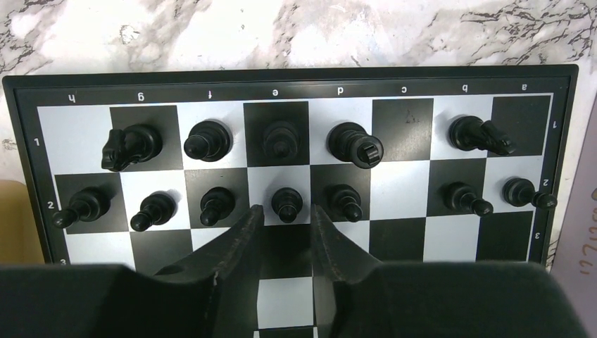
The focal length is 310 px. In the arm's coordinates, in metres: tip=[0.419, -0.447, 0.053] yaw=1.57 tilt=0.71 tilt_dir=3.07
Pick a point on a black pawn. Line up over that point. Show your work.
Black pawn: pixel (158, 204)
Spot straight below the gripper: (286, 210)
Gap right in the image ≈ -0.063 m
Gap up in the image ≈ 0.003 m
Image right, in the arm's axes = (cos(yaw), sin(yaw)) = (cos(1.57), sin(1.57)) = (0.001, 1.000)
Image up, in the arm's axes = (-sin(yaw), cos(yaw)) = (-1.000, 0.001)
Move = gap right × image right + gap up × image up = -0.063 × (0.001, 1.000) + 0.003 × (-1.000, 0.001) = (-0.003, -0.063) m
Target = tip + move = (0.419, -0.447) + (-0.003, -0.063) = (0.416, -0.510) m
Length of the move = √((-0.003)² + (-0.063)²) = 0.063 m
Lined up to begin with (within 0.02 m)? 0.063 ≥ 0.02, so no
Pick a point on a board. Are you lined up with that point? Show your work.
Board: pixel (405, 102)
Spot straight below the gripper: (286, 210)
Gap right in the image ≈ 0.059 m
Gap up in the image ≈ 0.053 m
Image right, in the arm's axes = (cos(yaw), sin(yaw)) = (cos(1.57), sin(1.57)) = (0.001, 1.000)
Image up, in the arm's axes = (-sin(yaw), cos(yaw)) = (-1.000, 0.001)
Move = gap right × image right + gap up × image up = 0.059 × (0.001, 1.000) + 0.053 × (-1.000, 0.001) = (-0.053, 0.059) m
Target = tip + move = (0.419, -0.447) + (-0.053, 0.059) = (0.366, -0.388) m
Length of the move = √((-0.053)² + 0.059²) = 0.079 m
Lined up (within 0.02 m)? 0.079 ≥ 0.02, so no
